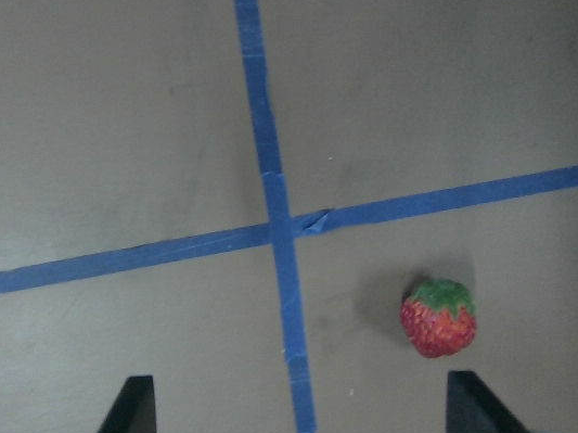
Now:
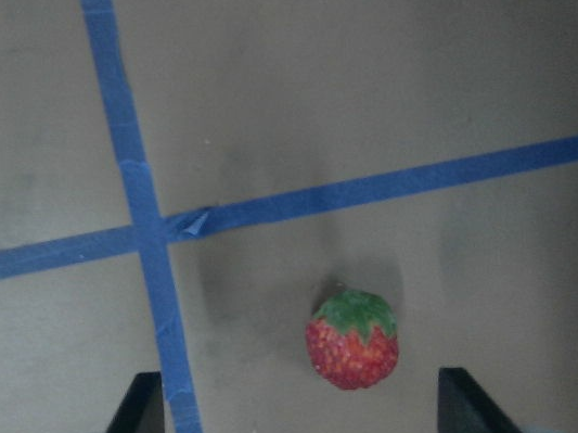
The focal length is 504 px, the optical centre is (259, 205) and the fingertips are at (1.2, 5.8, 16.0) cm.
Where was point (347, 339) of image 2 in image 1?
[440, 315]
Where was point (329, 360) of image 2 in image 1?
[425, 332]
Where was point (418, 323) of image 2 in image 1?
[485, 307]
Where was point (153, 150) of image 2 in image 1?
[288, 164]
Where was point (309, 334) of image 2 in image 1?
[405, 312]
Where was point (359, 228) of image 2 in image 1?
[443, 229]
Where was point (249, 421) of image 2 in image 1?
[349, 381]
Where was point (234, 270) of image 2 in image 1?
[344, 261]
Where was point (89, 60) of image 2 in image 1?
[244, 93]
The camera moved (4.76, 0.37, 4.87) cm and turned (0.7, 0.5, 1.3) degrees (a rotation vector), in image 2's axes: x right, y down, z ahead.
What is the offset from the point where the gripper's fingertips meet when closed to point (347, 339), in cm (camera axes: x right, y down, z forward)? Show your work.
In image 1: (440, 315)
Lens distortion: small
With the camera's turn undone = (440, 315) rotated by (-0.7, -0.5, -1.3) degrees = (438, 317)
Shift in x = 438 − 347 = 91 px
Pixels from centre = 438 − 259 = 179 px
Depth = (focal length × move right − pixels from centre × move ahead) ÷ shift = (504 × 4.76 − 179 × 4.87) ÷ 91 = (2399.04 − 871.73) ÷ 91 = 1527.31 ÷ 91 = 16.8 cm
Right of the camera = (x − centre x) × depth ÷ focal length = (347 − 259) × 16.8 ÷ 504 = 2.9 cm
Down from the camera = (y − centre y) × depth ÷ focal length = (339 − 205) × 16.8 ÷ 504 = 4.5 cm
Offset = (right, down, depth) − fingertips = (2.9, 4.5, 16.8) − (1.2, 5.8, 16.0) = (1.7, -1.3, 0.8) cm
Would closing now pinch that exact spot? maybe
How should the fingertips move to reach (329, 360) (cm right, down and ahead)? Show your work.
In image 1: (425, 332)
Lens distortion: small
With the camera's turn undone = (425, 332) rotated by (-0.7, -0.5, -1.3) degrees = (424, 334)
Shift in x = 424 − 329 = 95 px
Pixels from centre = 424 − 259 = 165 px
Depth = (focal length × move right − pixels from centre × move ahead) ÷ shift = (504 × 4.76 − 165 × 4.87) ÷ 95 = (2399.04 − 803.55) ÷ 95 = 1595.49 ÷ 95 = 16.8 cm
Right of the camera = (x − centre x) × depth ÷ focal length = (329 − 259) × 16.8 ÷ 504 = 2.3 cm
Down from the camera = (y − centre y) × depth ÷ focal length = (360 − 205) × 16.8 ÷ 504 = 5.2 cm
Offset = (right, down, depth) − fingertips = (2.3, 5.2, 16.8) − (1.2, 5.8, 16.0) = (1.1, -0.6, 0.8) cm
Would closing now pinch that exact spot? maybe
